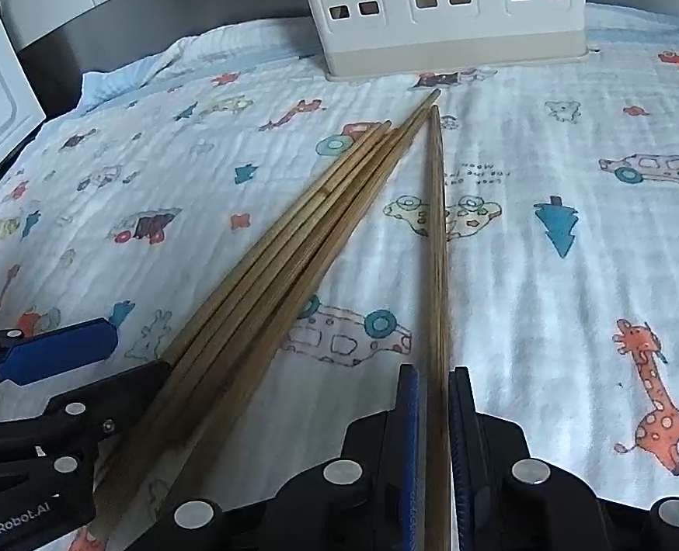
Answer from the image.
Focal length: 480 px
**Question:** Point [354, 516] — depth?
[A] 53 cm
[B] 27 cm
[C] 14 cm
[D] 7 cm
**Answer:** [D] 7 cm

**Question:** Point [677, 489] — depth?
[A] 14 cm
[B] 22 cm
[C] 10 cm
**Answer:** [C] 10 cm

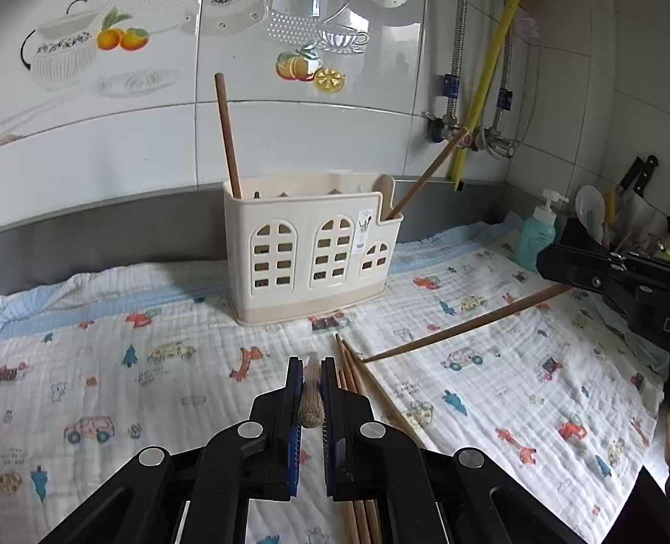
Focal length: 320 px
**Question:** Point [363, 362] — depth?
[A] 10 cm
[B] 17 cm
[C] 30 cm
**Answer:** [C] 30 cm

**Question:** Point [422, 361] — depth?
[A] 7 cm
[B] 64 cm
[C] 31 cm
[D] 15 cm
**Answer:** [C] 31 cm

